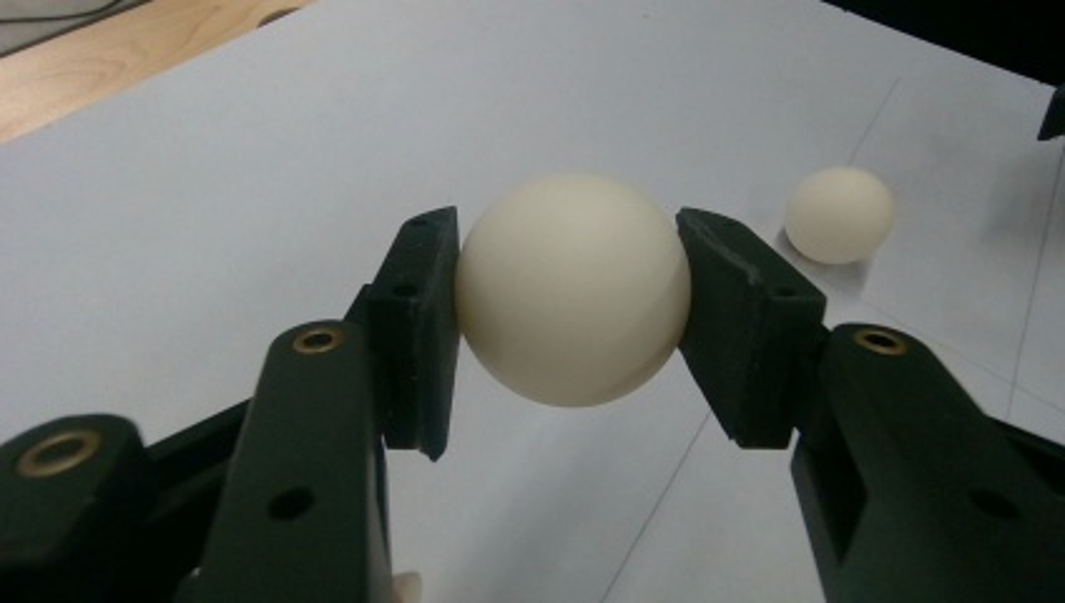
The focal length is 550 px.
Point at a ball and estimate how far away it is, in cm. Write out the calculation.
Pixel: (840, 207)
Edge pixels: (838, 167), (838, 262)
Apparent span = 262 - 167 = 95 px
True span ≈ 3.8 cm
Depth = focal length × true span / apparent span = 550 × 3.8 / 95 = 22.0 cm
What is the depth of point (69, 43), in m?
0.310
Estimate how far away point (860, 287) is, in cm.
23.2
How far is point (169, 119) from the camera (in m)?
0.248
